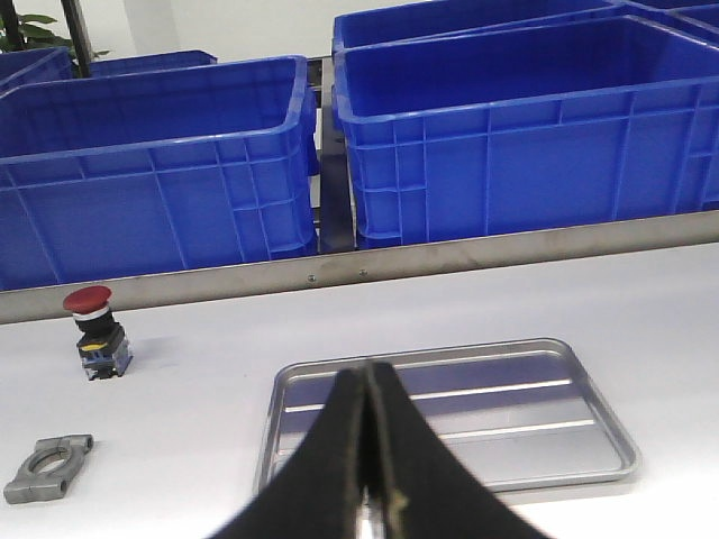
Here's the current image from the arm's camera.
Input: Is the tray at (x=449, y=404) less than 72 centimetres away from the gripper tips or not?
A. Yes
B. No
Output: A
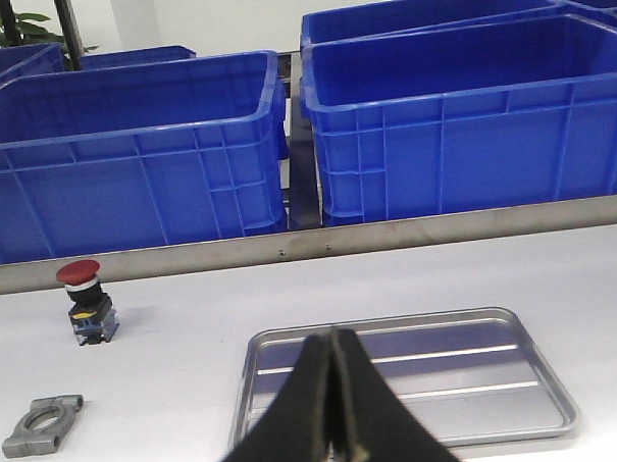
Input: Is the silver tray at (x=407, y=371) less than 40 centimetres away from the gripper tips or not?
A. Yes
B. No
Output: A
